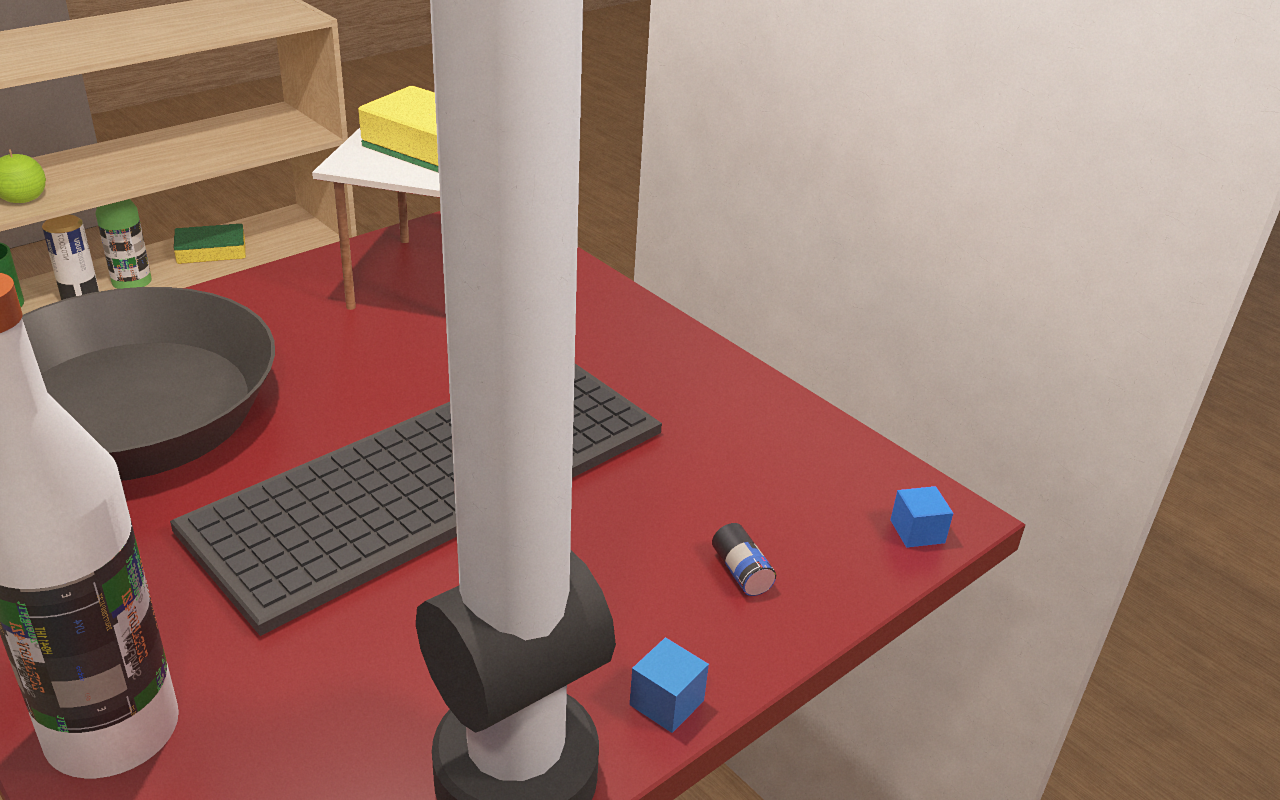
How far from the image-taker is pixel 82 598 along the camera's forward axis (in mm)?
604

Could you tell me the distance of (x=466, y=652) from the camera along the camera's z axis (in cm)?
57.6

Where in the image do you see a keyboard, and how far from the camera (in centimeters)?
(366, 508), 85.4 centimeters

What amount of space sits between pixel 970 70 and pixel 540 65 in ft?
2.467

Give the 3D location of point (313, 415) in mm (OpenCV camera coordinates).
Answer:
(-268, 13, 969)

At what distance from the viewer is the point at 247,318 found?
101.0 centimetres

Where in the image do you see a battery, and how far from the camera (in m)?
(743, 559), 0.822 m

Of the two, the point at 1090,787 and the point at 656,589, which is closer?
the point at 656,589

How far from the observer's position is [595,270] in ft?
3.920

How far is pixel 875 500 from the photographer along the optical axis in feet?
3.020

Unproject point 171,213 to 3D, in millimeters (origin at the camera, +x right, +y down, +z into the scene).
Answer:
(-1273, -507, 3205)

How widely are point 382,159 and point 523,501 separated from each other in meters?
0.596

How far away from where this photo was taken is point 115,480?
60.5 cm

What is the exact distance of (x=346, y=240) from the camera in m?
1.066

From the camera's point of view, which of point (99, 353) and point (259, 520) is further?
point (99, 353)

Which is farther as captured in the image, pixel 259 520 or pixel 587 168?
pixel 587 168

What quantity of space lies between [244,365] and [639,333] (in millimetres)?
351

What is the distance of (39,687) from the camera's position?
63.3cm

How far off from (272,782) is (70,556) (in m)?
0.185
